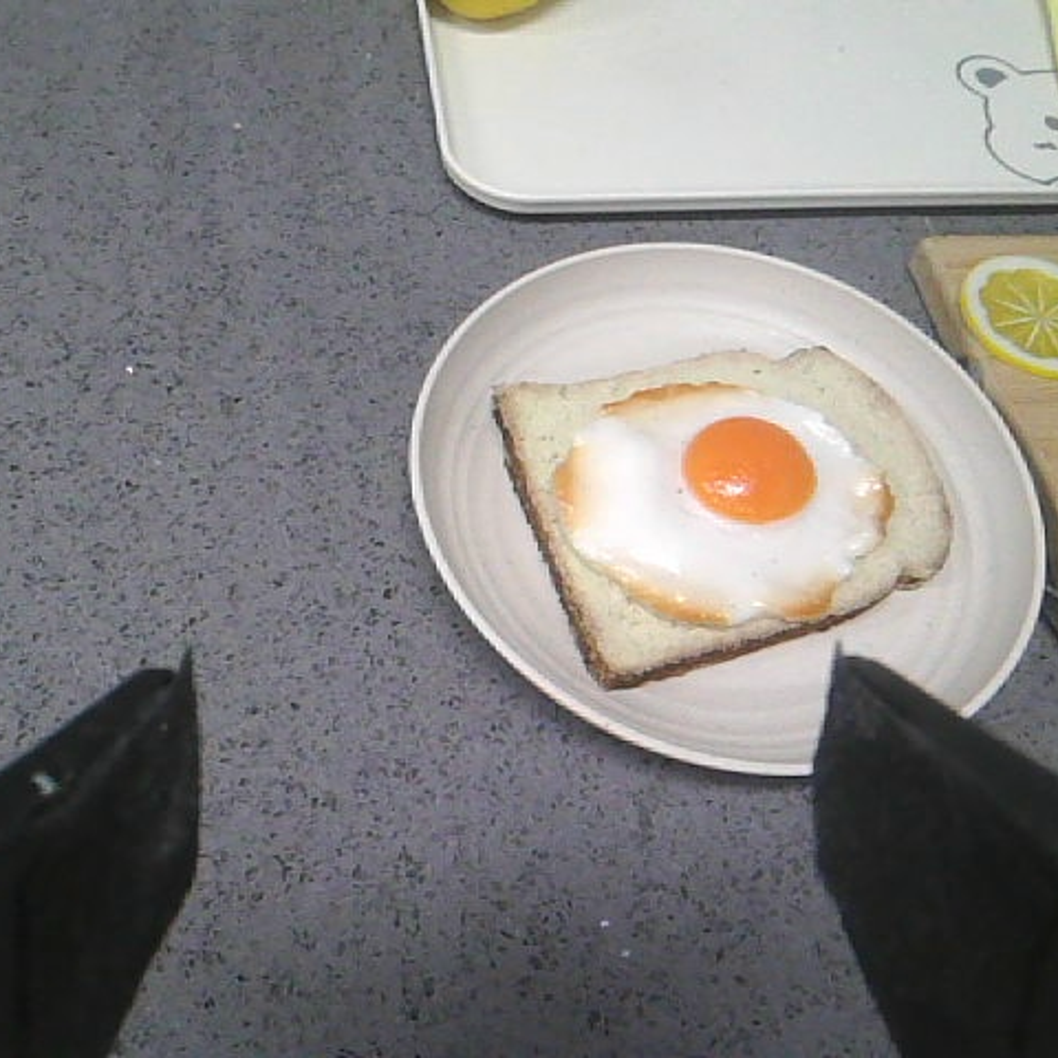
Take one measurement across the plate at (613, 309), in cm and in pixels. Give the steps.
Real span ≈ 19.7 cm
Edge pixels: (434, 362), (1019, 654)
Span in the image = sqrt((1019 - 434)^2 + (654 - 362)^2) = 654 px
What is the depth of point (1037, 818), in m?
0.078
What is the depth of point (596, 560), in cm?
32.0
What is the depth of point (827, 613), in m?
0.323
